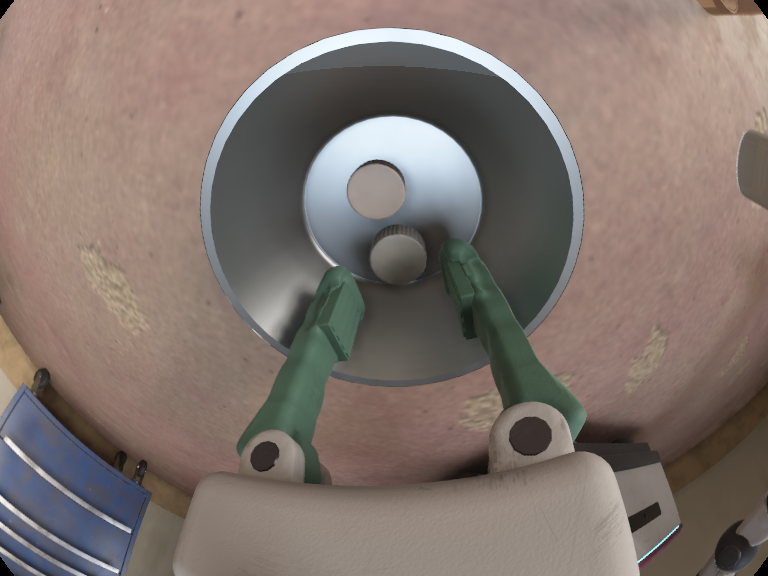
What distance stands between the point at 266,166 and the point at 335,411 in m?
0.246

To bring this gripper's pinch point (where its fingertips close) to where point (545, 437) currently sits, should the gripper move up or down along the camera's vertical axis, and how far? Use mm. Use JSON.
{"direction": "down", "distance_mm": 34}

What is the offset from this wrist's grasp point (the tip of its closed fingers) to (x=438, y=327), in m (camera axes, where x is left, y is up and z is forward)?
(-0.023, -0.026, 0.020)

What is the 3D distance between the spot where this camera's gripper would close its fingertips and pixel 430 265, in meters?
0.042

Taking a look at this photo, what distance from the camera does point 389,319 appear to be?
0.543 feet

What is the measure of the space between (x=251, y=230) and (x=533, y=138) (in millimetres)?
127

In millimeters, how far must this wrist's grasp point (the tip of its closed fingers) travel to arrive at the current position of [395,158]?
64

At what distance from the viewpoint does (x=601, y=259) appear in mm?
161

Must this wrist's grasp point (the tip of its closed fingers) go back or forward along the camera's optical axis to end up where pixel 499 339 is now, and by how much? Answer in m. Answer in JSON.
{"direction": "back", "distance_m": 0.060}

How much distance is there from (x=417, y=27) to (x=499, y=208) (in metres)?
0.105

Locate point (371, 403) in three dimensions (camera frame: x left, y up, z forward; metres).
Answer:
(0.012, -0.113, 0.261)

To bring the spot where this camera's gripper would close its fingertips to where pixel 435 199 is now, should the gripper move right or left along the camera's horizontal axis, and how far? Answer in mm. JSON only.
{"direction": "right", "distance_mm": 20}

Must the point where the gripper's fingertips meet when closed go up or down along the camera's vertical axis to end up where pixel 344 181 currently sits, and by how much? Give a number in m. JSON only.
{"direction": "up", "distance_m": 0.054}

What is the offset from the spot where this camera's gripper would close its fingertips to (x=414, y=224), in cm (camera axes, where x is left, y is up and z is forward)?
(-1.0, 3.2, 2.1)

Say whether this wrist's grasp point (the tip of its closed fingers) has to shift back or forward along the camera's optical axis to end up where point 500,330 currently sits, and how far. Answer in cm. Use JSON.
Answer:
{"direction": "back", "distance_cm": 5.7}

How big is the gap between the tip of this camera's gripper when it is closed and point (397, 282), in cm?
2.3

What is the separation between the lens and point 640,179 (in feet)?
0.410

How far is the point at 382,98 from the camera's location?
105 mm

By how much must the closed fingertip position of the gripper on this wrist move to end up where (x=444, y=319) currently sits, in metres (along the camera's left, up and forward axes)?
(-0.027, -0.021, 0.020)

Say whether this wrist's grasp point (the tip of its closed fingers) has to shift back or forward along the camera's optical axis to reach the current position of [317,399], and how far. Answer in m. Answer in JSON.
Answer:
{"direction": "back", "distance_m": 0.044}
